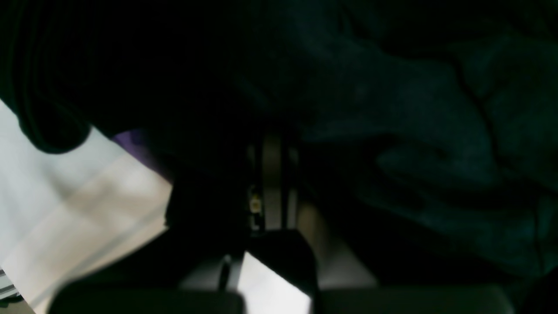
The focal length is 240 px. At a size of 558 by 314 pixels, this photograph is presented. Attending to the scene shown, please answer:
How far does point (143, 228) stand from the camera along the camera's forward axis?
0.471 ft

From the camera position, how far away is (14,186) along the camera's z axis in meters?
0.152

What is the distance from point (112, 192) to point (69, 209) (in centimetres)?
3.3

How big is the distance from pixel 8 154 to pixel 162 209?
112mm

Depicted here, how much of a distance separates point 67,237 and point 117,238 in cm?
3.5

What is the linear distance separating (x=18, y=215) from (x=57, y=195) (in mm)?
34

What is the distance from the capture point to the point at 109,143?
0.143 meters

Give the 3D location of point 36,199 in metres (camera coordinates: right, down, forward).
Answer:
(-0.156, 0.027, 0.151)

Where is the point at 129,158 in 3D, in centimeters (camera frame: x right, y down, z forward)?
(-8.9, 0.1, 14.2)

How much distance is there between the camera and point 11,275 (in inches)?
6.17

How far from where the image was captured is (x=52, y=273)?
0.502 ft

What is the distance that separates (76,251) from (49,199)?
3.7 cm

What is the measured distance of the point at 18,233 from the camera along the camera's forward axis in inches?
6.07

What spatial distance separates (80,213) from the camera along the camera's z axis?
0.485 feet

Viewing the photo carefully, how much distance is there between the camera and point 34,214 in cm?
15.2

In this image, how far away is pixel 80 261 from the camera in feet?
0.491

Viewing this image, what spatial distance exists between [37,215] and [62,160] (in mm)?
41

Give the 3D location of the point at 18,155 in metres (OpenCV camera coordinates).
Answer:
(-0.168, -0.001, 0.150)
